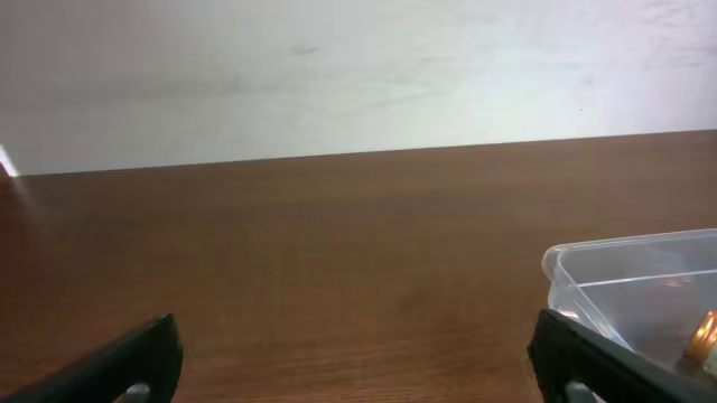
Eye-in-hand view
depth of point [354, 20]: 53.5 cm
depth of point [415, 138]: 62.7 cm
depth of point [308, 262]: 38.5 cm
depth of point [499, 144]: 63.2 cm
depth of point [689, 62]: 58.4 cm
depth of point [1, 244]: 44.4 cm
